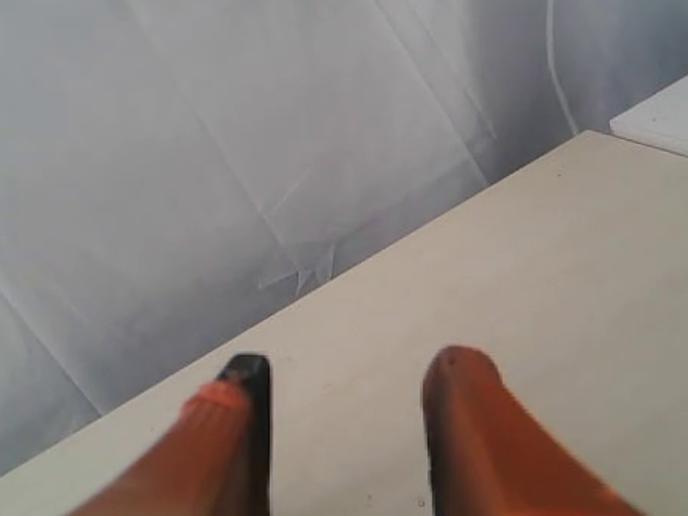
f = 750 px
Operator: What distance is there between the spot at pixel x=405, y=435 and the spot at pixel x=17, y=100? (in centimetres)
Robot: 43.7 centimetres
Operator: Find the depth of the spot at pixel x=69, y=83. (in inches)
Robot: 26.0 inches
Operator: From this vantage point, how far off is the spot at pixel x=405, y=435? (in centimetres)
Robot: 49.0 centimetres
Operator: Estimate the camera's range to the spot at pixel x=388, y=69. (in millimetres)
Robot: 715 millimetres
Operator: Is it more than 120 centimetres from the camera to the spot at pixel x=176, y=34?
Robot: no
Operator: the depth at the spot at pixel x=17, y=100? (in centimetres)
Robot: 65.3 centimetres
